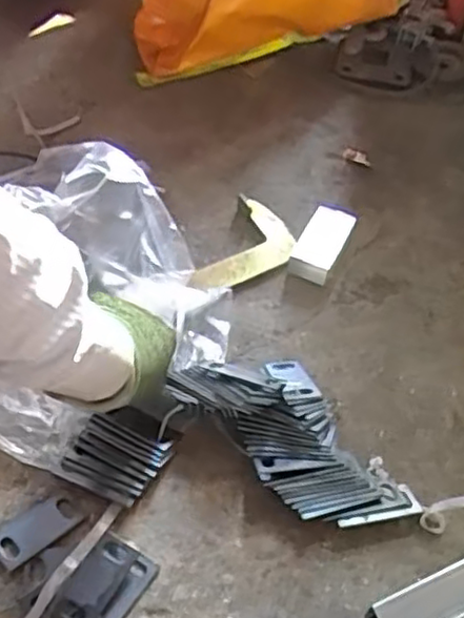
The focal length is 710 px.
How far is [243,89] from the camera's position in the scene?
3.750 ft

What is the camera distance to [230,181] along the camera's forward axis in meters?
1.007

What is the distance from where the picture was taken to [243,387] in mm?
723

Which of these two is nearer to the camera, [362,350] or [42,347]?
[42,347]

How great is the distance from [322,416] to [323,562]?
14.6cm

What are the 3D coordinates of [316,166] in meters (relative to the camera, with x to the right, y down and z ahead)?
(0.120, -0.199, 1.041)

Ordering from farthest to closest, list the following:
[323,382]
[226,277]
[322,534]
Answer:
[226,277]
[323,382]
[322,534]

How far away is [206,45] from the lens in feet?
3.575

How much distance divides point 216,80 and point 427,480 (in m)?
0.699

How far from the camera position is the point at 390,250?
0.942 metres

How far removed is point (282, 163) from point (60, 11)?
1.608ft

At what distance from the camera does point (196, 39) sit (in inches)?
42.42

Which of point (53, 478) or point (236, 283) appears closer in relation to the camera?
point (53, 478)

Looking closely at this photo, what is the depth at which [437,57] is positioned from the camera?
1209mm

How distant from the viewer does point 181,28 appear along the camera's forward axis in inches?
42.62

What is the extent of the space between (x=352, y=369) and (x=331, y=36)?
0.654 metres

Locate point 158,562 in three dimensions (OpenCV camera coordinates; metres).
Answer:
(-0.070, 0.241, 0.646)

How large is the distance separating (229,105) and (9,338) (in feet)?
2.430

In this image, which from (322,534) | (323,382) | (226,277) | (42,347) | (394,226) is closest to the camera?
(42,347)

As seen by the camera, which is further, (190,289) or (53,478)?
(190,289)

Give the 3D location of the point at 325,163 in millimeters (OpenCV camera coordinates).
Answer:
(134, -204, 1044)

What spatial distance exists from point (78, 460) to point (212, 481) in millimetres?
137

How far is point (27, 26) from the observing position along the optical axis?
3.954 feet
